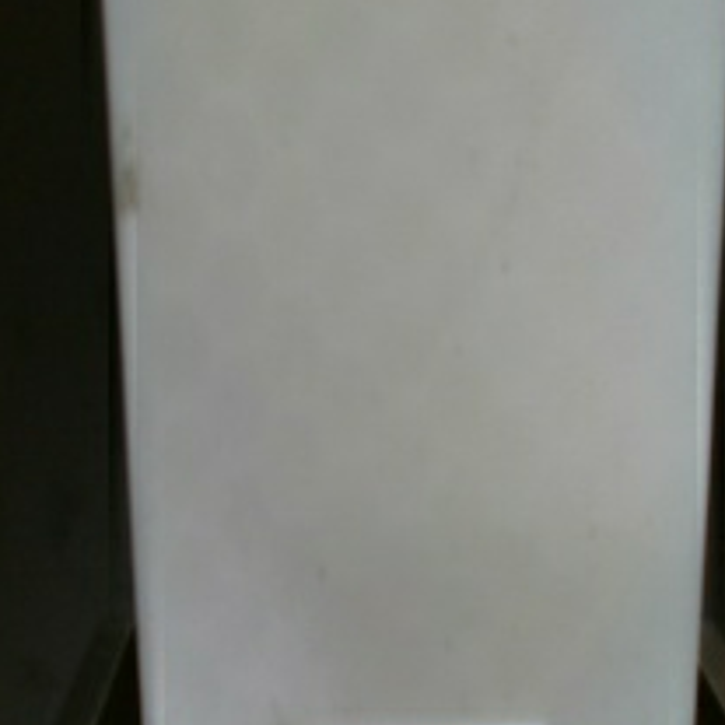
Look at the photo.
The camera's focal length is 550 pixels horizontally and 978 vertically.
Say the depth of the spot at (29, 316). Measure in centimetres. -> 21.1
Guess how far the spot at (40, 309) is from the lens. Measure in centimetres. -> 21.1
Are the camera and the spot at (92, 523) more than 50 centimetres apart? -> No.
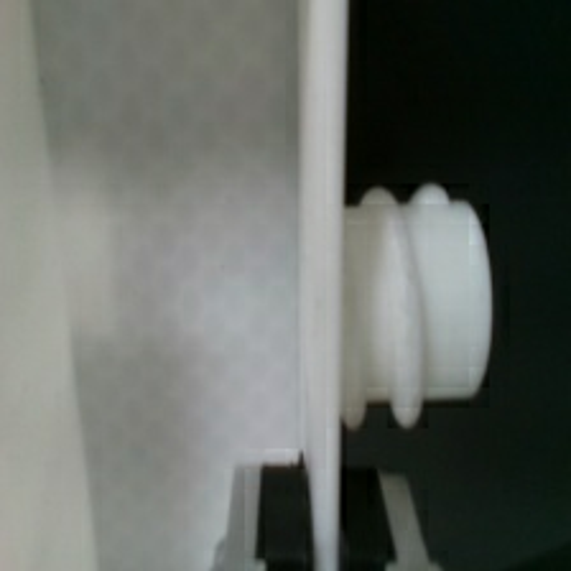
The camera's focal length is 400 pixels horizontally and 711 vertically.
Say the depth of the spot at (470, 177). Measure in centimetres. -> 10.2
Guess how far the spot at (470, 105) is from the lens. Measure in centimetres. -> 9.9
Are the camera and the spot at (546, 373) more than 25 centimetres apart? -> No.
